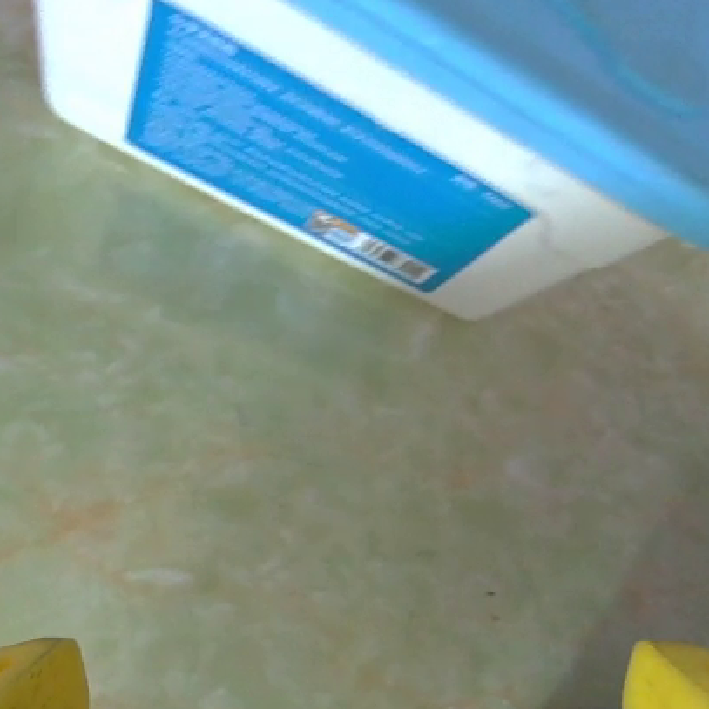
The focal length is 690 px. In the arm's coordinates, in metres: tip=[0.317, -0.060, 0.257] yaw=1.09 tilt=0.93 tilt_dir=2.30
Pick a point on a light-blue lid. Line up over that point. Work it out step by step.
Light-blue lid: at (486, 105)
Going straight down, the gripper lands at: (121, 642)
Error right in the picture ≈ 0.074 m
Error up in the picture ≈ 0.172 m
Picture right, in the arm's axes = (cos(yaw), sin(yaw)) = (cos(1.09), sin(1.09)) = (0.462, 0.887)
Picture up, in the arm's axes = (-sin(yaw), cos(yaw)) = (-0.887, 0.462)
Move = error right × picture right + error up × picture up = 0.074 × (0.462, 0.887) + 0.172 × (-0.887, 0.462) = (-0.118, 0.145) m
Goal = tip + move = (0.317, -0.060) + (-0.118, 0.145) = (0.199, 0.085) m
Distance to move = √((-0.118)² + 0.145²) = 0.187 m
Lined up to begin with (within 0.02 m)? 0.187 ≥ 0.02, so no
